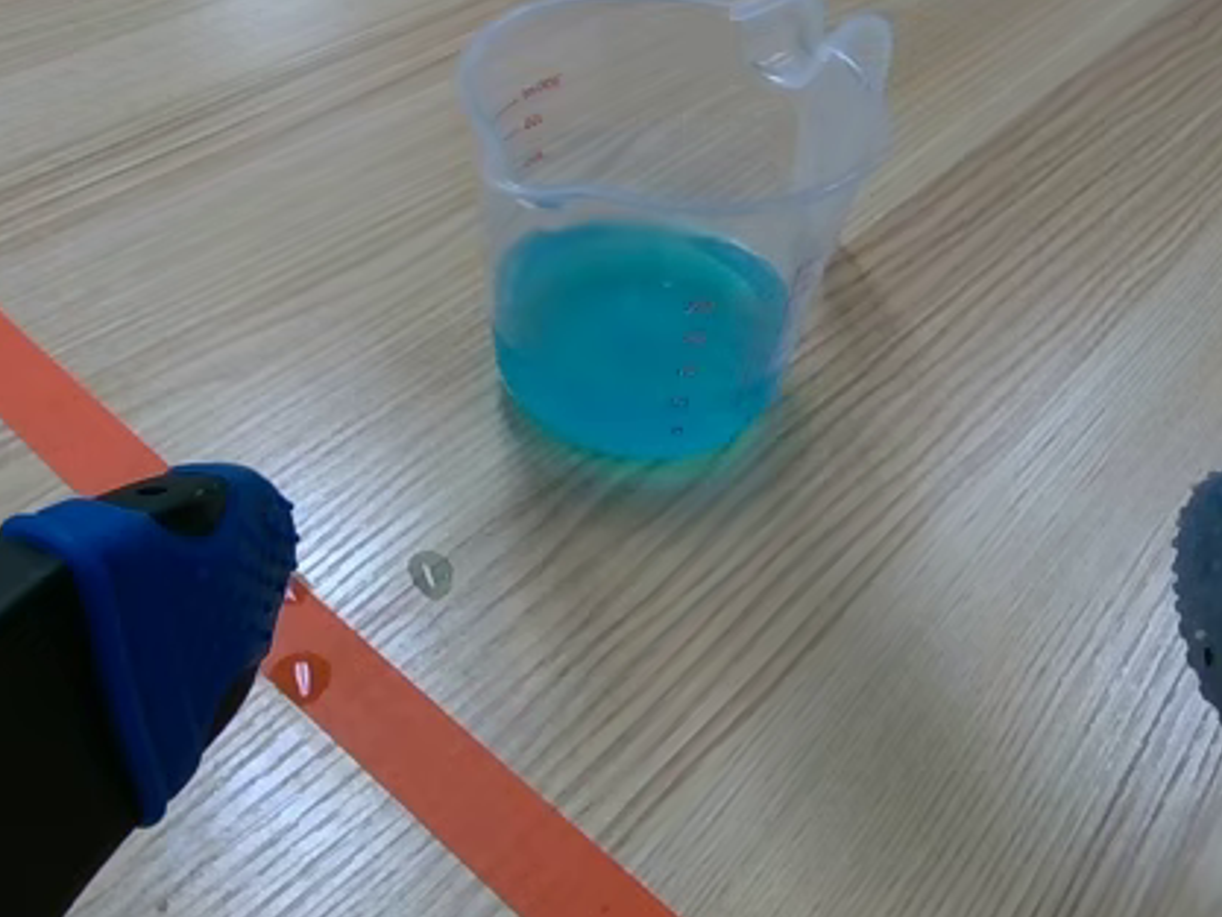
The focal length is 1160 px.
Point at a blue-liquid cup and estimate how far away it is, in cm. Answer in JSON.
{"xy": [678, 142], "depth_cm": 30.9}
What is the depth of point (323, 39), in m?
0.421
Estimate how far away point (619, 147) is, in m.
0.309
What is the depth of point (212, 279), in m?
0.325
